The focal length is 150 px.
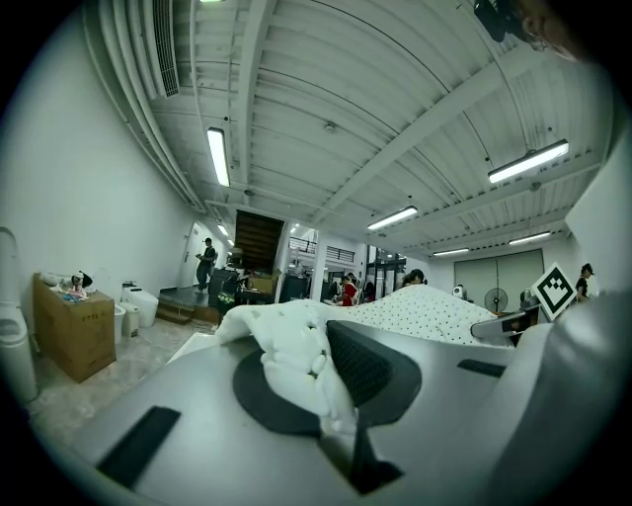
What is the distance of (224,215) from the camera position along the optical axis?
381.9 cm

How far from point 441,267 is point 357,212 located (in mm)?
4796

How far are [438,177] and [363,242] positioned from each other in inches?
112.84

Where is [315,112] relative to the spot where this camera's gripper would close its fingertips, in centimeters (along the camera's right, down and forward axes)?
(-4.3, -151.1, 112.0)

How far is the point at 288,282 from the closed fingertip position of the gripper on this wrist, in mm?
3583

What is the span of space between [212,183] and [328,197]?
2462 mm

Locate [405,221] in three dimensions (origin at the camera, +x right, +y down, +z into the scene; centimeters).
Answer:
(209.5, -71.2, 329.7)

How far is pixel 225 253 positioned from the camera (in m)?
4.576

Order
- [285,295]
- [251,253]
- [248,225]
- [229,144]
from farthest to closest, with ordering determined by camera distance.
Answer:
1. [251,253]
2. [248,225]
3. [285,295]
4. [229,144]

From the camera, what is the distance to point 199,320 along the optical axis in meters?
2.343

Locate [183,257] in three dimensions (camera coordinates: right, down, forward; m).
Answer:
(-3.641, 0.169, 3.200)

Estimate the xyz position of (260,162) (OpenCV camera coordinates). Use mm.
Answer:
(-917, -1388, 2051)

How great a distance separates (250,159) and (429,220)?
3577 mm

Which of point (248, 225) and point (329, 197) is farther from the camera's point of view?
point (248, 225)

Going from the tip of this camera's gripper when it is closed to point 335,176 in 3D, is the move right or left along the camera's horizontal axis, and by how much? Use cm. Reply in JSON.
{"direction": "right", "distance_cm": 25.5}

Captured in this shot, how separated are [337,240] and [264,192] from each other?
9.240ft

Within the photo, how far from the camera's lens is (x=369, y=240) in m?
4.471

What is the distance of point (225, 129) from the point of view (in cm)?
141.4

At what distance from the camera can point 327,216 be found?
374.3cm

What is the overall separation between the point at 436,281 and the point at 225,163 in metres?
7.455

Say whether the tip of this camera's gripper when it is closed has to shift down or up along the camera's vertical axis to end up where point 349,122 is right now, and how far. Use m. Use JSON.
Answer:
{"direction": "up", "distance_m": 1.446}

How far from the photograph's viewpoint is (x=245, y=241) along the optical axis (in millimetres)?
4146

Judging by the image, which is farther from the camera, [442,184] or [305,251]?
[305,251]

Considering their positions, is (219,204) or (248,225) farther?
(248,225)

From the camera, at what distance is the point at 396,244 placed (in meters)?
4.930

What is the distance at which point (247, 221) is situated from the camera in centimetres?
378.0

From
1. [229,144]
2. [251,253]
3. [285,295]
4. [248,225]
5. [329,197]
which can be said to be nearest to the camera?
[229,144]
